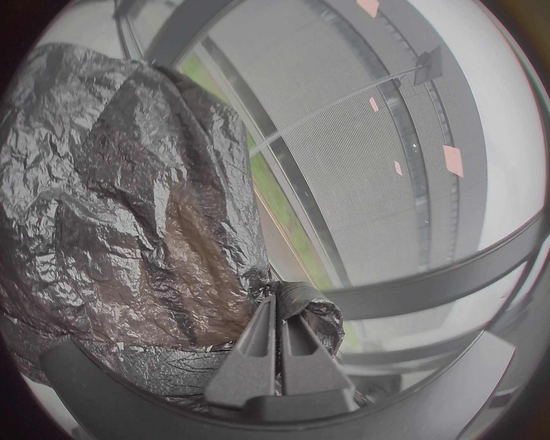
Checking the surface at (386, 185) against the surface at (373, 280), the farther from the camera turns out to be the surface at (373, 280).
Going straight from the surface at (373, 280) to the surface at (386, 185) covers 19.0 inches.
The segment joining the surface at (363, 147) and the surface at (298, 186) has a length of 10.0 inches.
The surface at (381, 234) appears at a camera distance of 19.8 inches.
